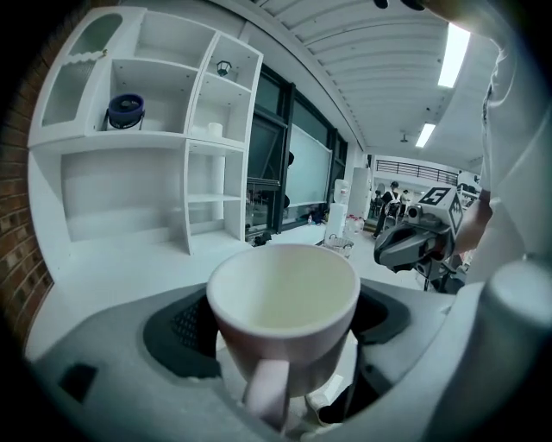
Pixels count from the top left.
> Give the pixel coordinates of an upright white cup.
(285, 284)
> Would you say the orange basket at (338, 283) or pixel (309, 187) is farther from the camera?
Not in frame.
> Give me the range from the camera to pixel (356, 153). [feet] No need to be exact.
Approx. 11 feet.
> hey which is further back, pixel (332, 178) or pixel (274, 262)
Pixel (332, 178).
